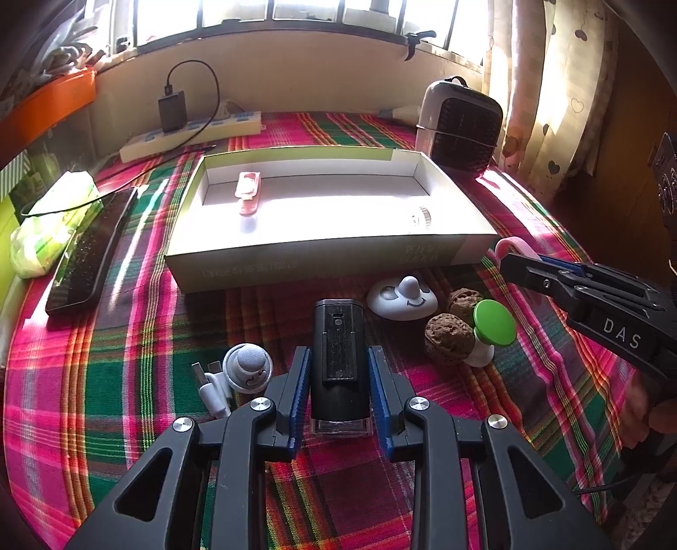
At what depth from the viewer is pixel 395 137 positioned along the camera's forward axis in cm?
41.1

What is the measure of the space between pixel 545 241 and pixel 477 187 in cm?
12.5

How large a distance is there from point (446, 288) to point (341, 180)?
0.156 meters

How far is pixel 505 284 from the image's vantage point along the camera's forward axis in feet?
0.647

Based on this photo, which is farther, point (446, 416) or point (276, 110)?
point (276, 110)

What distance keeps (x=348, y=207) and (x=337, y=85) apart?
0.410m

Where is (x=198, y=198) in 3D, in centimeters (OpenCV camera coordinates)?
(-12.5, -8.0, 20.0)

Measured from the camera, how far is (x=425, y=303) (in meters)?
0.147

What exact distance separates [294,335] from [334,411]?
59 millimetres

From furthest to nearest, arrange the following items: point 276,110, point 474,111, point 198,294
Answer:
point 276,110, point 474,111, point 198,294

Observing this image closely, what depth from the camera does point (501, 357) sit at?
15.2 cm

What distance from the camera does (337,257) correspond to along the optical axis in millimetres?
162

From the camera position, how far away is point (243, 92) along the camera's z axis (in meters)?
0.389

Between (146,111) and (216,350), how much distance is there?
0.535m

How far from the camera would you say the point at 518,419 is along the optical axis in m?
0.122

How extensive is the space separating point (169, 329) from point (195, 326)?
0.019m

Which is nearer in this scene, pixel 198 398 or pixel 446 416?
pixel 446 416

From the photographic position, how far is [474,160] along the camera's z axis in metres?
0.292

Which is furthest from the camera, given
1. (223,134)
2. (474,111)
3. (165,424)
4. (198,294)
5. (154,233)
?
(223,134)

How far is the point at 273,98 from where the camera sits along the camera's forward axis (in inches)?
16.57

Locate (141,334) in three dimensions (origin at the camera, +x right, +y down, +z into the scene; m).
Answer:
(-0.128, 0.031, 0.132)

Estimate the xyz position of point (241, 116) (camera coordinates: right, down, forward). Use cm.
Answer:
(-16.3, -28.9, 34.9)

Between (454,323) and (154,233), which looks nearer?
(454,323)
